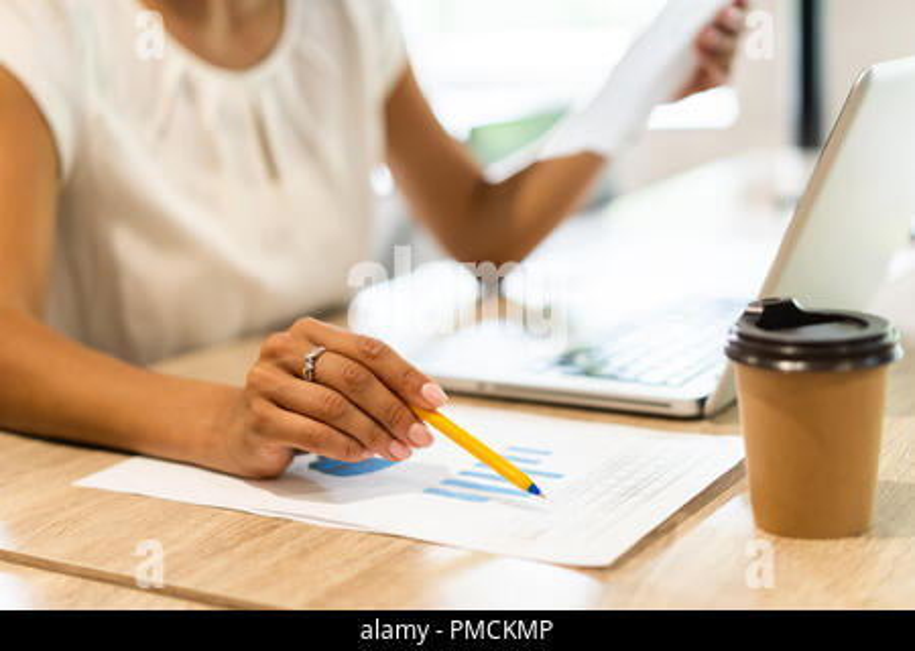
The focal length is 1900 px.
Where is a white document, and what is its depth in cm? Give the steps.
Pixel: (478, 499)
Opposite edges: (88, 487), (741, 456)
Apparent size = sqrt((741 - 88)**2 + (487 - 456)**2) = 654 px
Real size ~ 32.1 cm
Distance = focal length * real size / apparent size = 1900 * 32.1 / 654 = 93.3 cm
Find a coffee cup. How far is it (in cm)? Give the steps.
Pixel: (812, 413)
Opposite edges: (806, 310), (816, 538)
Apparent size = sqrt((816 - 806)**2 + (538 - 310)**2) = 228 px
Real size ~ 10.0 cm
Distance = focal length * real size / apparent size = 1900 * 10.0 / 228 = 83.3 cm
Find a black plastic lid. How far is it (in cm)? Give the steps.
Pixel: (810, 338)
Opposite edges: (728, 334), (901, 348)
Apparent size = sqrt((901 - 728)**2 + (348 - 334)**2) = 174 px
Real size ~ 7.5 cm
Distance = focal length * real size / apparent size = 1900 * 7.5 / 174 = 81.9 cm
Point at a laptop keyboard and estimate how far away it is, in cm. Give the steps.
Pixel: (659, 346)
Opposite edges: (556, 369), (745, 306)
Apparent size = sqrt((745 - 556)**2 + (369 - 306)**2) = 199 px
Real size ~ 12.0 cm
Distance = focal length * real size / apparent size = 1900 * 12.0 / 199 = 114.6 cm
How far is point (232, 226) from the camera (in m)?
1.371
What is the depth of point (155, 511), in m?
0.922
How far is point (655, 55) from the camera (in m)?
1.263
